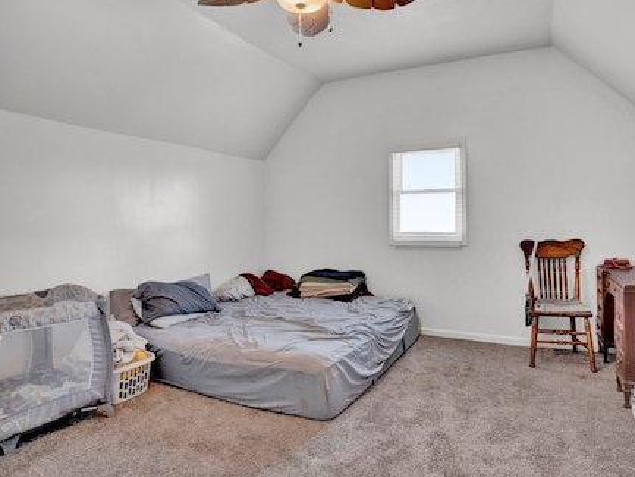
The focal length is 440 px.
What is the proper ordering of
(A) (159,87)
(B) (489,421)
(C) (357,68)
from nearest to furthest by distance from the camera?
1. (B) (489,421)
2. (A) (159,87)
3. (C) (357,68)

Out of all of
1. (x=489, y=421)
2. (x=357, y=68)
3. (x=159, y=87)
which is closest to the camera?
(x=489, y=421)

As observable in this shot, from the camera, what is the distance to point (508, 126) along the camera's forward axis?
416cm

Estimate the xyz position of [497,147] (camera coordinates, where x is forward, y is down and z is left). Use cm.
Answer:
(421, -88, -176)

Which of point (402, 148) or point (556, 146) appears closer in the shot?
point (556, 146)

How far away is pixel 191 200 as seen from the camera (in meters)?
4.64

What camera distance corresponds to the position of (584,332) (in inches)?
148

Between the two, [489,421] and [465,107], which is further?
[465,107]

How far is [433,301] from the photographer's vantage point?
453 centimetres

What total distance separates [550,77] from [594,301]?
2.09 m

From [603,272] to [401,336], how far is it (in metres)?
1.75

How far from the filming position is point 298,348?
2954 millimetres

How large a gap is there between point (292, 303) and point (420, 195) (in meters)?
1.75

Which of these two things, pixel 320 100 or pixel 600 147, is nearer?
pixel 600 147

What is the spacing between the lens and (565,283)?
387cm

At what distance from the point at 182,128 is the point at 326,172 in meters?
1.65

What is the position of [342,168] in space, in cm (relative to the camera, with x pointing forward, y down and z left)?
(504, -80, -29)

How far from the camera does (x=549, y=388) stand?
10.1 ft

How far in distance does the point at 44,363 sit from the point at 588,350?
3878 mm

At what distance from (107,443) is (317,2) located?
8.40 feet

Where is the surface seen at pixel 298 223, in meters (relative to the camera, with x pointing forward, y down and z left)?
(5.38, -0.18, 0.22)

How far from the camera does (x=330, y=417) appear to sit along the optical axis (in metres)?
2.67

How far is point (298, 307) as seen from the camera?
428 centimetres
